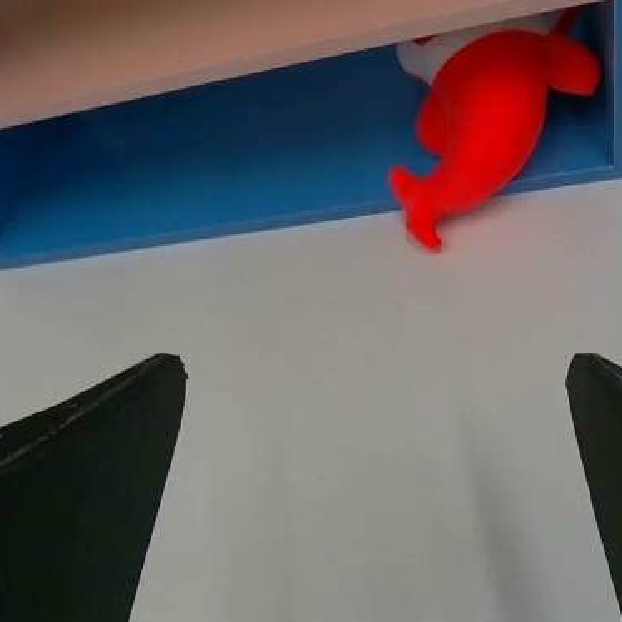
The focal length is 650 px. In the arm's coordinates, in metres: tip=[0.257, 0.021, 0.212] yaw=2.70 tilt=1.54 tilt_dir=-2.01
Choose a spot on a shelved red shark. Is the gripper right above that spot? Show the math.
Shelved red shark: pixel (491, 123)
Spot straight below the gripper: (500, 580)
Error right in the picture ≈ 0.031 m
Error up in the picture ≈ 0.232 m
Picture right, in the arm's axes = (cos(yaw), sin(yaw)) = (cos(2.70), sin(2.70)) = (-0.904, 0.427)
Picture up, in the arm's axes = (-sin(yaw), cos(yaw)) = (-0.427, -0.904)
Move = error right * picture right + error up * picture up = 0.031 * (-0.904, 0.427) + 0.232 * (-0.427, -0.904) = (-0.127, -0.196) m
Target = tip + move = (0.257, 0.021) + (-0.127, -0.196) = (0.130, -0.175) m
Distance to move = sqrt((-0.127)^2 + (-0.196)^2) = 0.234 m
Lined up (within 0.02 m)? 0.234 >= 0.02, so no
